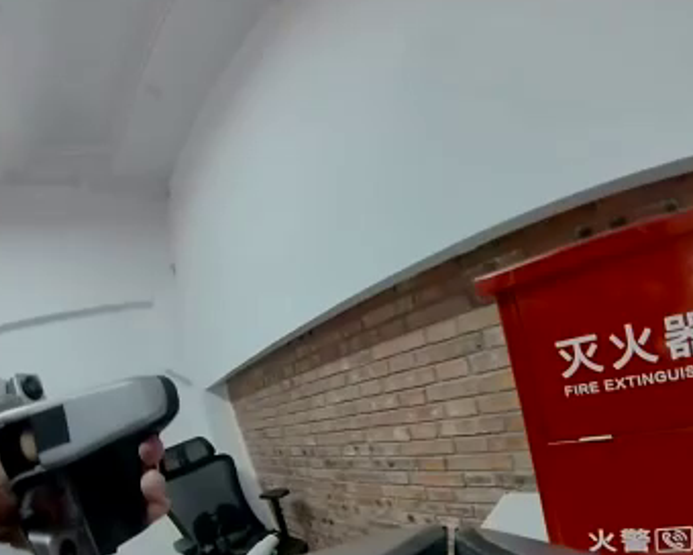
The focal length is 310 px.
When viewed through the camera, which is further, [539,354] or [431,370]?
[431,370]

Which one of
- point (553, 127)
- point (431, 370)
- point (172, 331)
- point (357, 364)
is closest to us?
point (553, 127)

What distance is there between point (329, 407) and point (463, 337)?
2.408ft

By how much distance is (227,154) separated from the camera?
171.6 centimetres

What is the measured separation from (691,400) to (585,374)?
118mm

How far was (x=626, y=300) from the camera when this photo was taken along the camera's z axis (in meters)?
0.223

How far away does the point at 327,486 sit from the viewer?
131.9 centimetres

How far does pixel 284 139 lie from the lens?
1266 millimetres

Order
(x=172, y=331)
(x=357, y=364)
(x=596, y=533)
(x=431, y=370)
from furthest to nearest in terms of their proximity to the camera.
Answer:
1. (x=172, y=331)
2. (x=357, y=364)
3. (x=431, y=370)
4. (x=596, y=533)

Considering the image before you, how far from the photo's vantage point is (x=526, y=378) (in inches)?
11.84

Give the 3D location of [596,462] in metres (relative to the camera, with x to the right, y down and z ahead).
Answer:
(0.269, 0.192, 0.218)

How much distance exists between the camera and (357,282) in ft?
3.008

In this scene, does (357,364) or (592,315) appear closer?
(592,315)

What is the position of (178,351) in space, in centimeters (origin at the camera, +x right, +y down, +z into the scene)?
(-125.7, 46.9, 225.2)

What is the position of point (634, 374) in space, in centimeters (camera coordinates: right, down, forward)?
(28.3, 7.9, 20.6)

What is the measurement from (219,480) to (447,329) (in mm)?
1720

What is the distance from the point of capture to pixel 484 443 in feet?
2.350

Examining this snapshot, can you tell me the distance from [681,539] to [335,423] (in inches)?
49.22

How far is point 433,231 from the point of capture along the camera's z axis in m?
0.727

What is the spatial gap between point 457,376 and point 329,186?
708 mm

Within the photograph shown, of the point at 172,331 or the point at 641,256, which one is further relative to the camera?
the point at 172,331

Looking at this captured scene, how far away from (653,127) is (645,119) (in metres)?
0.022

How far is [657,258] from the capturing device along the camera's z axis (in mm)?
204
